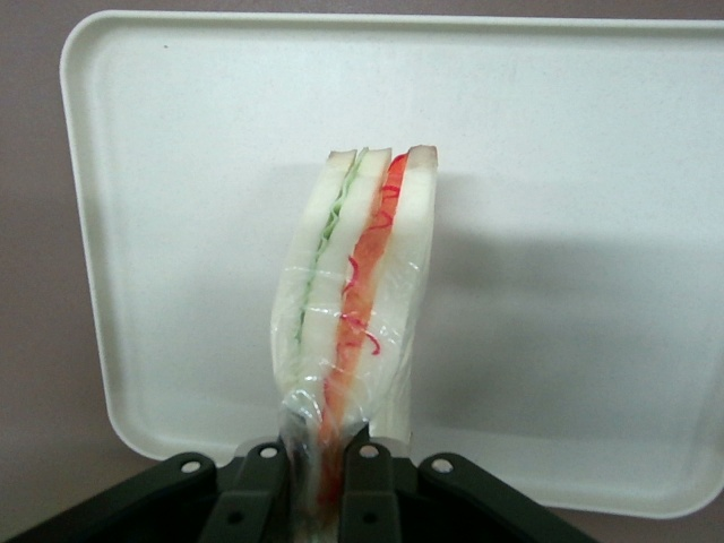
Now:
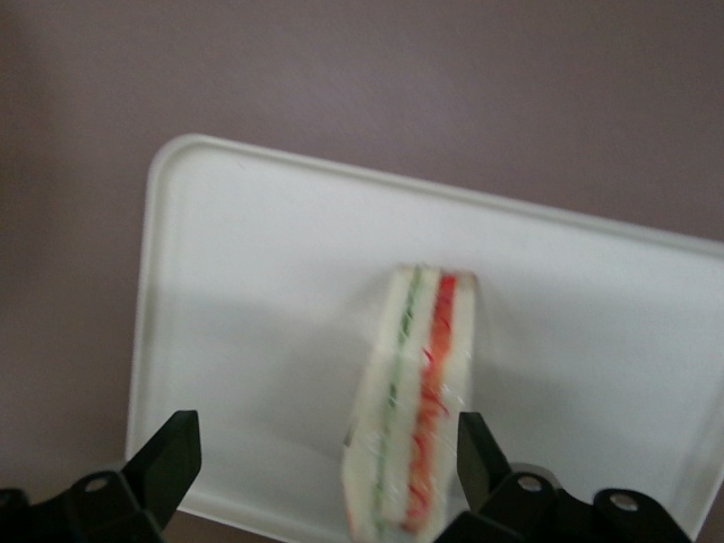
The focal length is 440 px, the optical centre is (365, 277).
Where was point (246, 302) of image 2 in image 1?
[202, 212]
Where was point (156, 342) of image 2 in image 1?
[113, 278]
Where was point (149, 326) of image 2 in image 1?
[101, 261]
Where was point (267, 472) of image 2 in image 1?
[264, 404]
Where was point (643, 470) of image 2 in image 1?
[684, 325]
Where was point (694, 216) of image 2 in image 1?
out of view
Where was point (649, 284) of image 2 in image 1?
[670, 96]
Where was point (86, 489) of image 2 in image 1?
on the gripper
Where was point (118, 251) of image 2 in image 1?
[47, 180]
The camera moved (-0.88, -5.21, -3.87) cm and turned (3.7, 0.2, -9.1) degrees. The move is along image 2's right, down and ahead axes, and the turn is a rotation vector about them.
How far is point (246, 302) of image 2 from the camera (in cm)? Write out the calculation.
Match in image 1: (202, 212)
Lens distortion: small
Corrected for the turn = (202, 212) rotated by (-3.7, -0.2, 9.1) degrees = (212, 216)
Parallax in y = 216 - 302 = -86 px
Pixels from centre = 216 - 277 = -61 px
Depth = (focal length × move down - pixels from centre × move ahead) / parallax = (440 × (-5.21) - (-61) × (-3.87)) / (-86) = (-2292.4 - 236.07) / (-86) = -2528.47 / (-86) = 29.4 cm
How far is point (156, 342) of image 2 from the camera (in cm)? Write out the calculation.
Match in image 1: (113, 278)
Lens distortion: small
Corrected for the turn = (113, 278) rotated by (-3.7, -0.2, 9.1) degrees = (112, 266)
Parallax in y = 266 - 342 = -76 px
Pixels from centre = 266 - 277 = -11 px
Depth = (focal length × move down - pixels from centre × move ahead) / parallax = (440 × (-5.21) - (-11) × (-3.87)) / (-76) = (-2292.4 - 42.57) / (-76) = -2334.97 / (-76) = 30.7 cm
